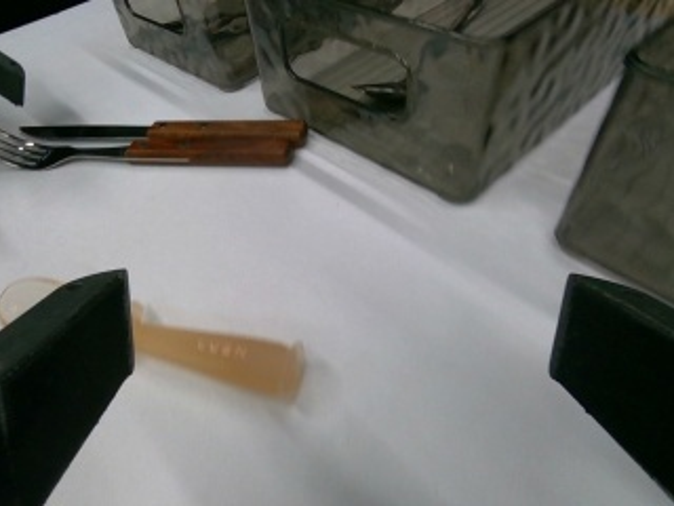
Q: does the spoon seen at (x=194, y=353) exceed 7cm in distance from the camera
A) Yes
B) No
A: A) Yes
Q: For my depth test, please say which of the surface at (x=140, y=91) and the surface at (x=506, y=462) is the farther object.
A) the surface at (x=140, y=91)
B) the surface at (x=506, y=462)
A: A) the surface at (x=140, y=91)
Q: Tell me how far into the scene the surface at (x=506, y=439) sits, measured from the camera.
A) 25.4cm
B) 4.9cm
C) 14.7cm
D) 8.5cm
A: C) 14.7cm
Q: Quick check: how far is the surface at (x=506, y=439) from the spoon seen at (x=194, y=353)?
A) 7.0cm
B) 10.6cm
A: B) 10.6cm
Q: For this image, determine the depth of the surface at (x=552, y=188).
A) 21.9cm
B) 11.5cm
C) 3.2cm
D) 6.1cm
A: A) 21.9cm
